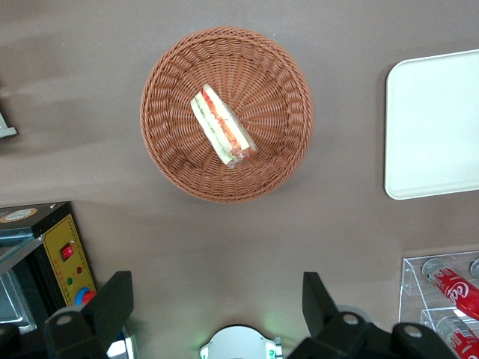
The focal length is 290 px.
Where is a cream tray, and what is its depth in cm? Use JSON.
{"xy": [434, 127], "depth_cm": 54.6}
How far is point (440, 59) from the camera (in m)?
0.51
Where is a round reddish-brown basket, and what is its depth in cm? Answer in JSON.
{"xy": [273, 78], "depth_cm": 50.7}
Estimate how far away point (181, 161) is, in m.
0.55
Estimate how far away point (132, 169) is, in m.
0.57
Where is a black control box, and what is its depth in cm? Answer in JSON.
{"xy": [45, 255], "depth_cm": 50.5}
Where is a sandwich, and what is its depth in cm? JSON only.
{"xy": [222, 126], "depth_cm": 45.0}
